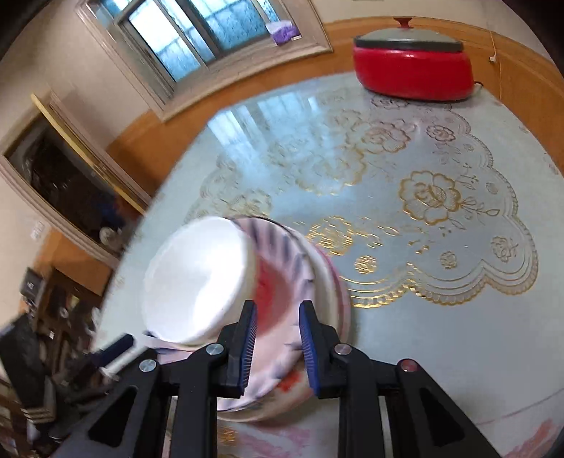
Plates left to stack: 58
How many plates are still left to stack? There are 58 plates left to stack.
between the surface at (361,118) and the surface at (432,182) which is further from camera I think the surface at (361,118).
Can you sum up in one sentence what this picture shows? A black gripper reaches toward a tilted stack of dishes on a patterned table, with a lidded pot farther back and a window beyond.
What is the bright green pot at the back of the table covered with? The pot is red rather than bright green, and it is covered with a dark lid.
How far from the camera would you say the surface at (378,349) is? Maybe 0.170 meters.
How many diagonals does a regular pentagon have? A regular pentagon has five diagonals.
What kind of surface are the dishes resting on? They are on a table with a pale grey covering decorated with gold floral patterns.
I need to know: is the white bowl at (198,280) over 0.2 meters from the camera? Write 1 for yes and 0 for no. 0
